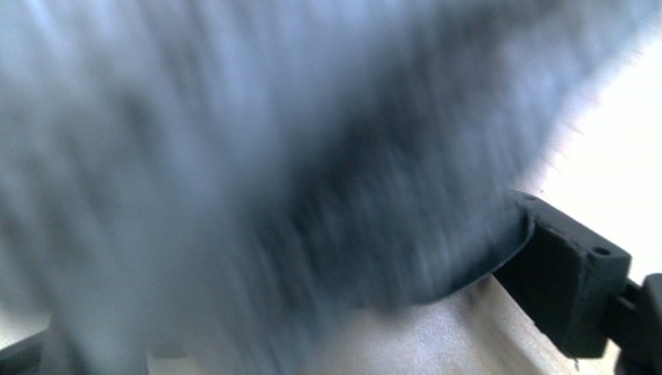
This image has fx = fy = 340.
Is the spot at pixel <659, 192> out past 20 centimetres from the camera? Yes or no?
no

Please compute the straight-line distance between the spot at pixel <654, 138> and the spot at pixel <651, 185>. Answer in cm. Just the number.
2.2

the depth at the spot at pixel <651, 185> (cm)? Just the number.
11.7

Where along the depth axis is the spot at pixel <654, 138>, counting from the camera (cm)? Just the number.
12.7

